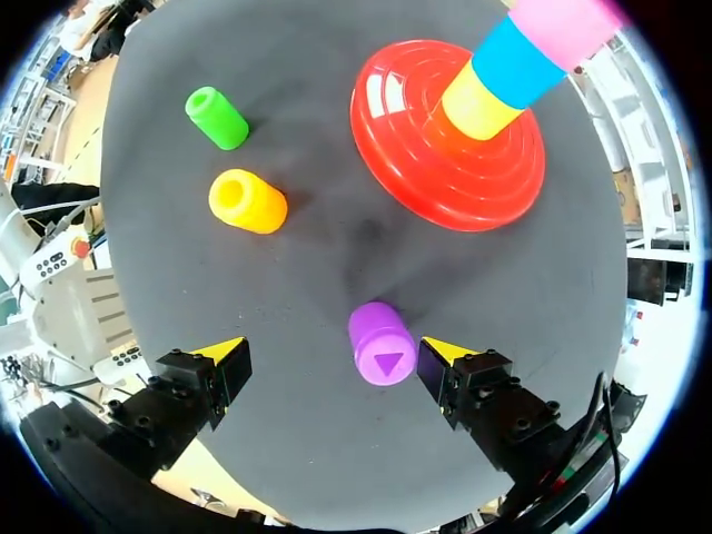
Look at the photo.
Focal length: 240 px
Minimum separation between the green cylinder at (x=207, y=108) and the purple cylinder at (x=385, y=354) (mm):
138
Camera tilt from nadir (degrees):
5
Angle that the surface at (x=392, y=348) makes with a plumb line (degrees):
88
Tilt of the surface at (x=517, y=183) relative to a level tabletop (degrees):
6
